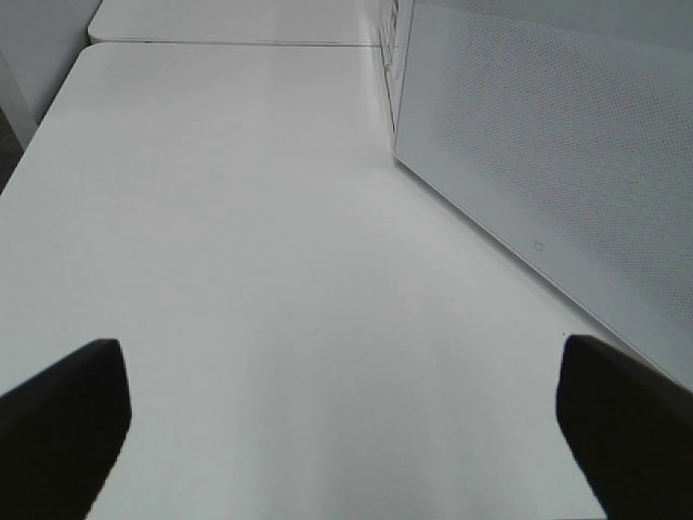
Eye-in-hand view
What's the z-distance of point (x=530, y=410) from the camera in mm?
356
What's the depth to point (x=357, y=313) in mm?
404
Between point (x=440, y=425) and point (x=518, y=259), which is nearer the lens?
point (x=440, y=425)
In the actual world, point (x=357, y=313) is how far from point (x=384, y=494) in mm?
129
